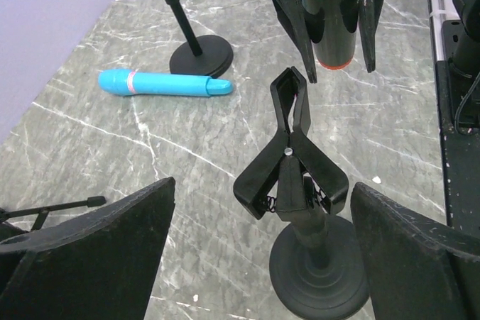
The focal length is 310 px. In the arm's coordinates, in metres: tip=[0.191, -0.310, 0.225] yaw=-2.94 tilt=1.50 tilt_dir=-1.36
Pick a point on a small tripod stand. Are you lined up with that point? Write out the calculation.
Small tripod stand: pixel (316, 265)
Going straight down, the gripper lands at: (262, 187)
Error right in the picture ≈ 0.008 m
Error up in the picture ≈ 0.011 m (measured in the arm's xy plane; from this camera angle, the point appears below the landing spot)
Picture right, in the arm's axes = (cos(yaw), sin(yaw)) = (cos(-2.94), sin(-2.94)) = (-0.980, -0.200)
Picture up, in the arm's axes = (-sin(yaw), cos(yaw)) = (0.200, -0.980)
Move = error right * picture right + error up * picture up = 0.008 * (-0.980, -0.200) + 0.011 * (0.200, -0.980) = (-0.006, -0.012) m
Goal = tip + move = (0.191, -0.310) + (-0.006, -0.012) = (0.185, -0.322) m
Distance to move = sqrt((-0.006)^2 + (-0.012)^2) = 0.013 m
Lined up (within 0.02 m)? 0.013 < 0.02, so yes
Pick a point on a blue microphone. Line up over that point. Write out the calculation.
Blue microphone: pixel (126, 82)
Going straight down, the gripper lands at: (262, 187)
Error right in the picture ≈ -0.282 m
Error up in the picture ≈ 0.310 m
Picture right, in the arm's axes = (cos(yaw), sin(yaw)) = (cos(-2.94), sin(-2.94)) = (-0.980, -0.200)
Picture up, in the arm's axes = (-sin(yaw), cos(yaw)) = (0.200, -0.980)
Move = error right * picture right + error up * picture up = -0.282 * (-0.980, -0.200) + 0.310 * (0.200, -0.980) = (0.338, -0.247) m
Goal = tip + move = (0.191, -0.310) + (0.338, -0.247) = (0.529, -0.557) m
Distance to move = sqrt(0.338^2 + (-0.247)^2) = 0.419 m
Lined up already (within 0.02 m)? 0.419 >= 0.02, so no
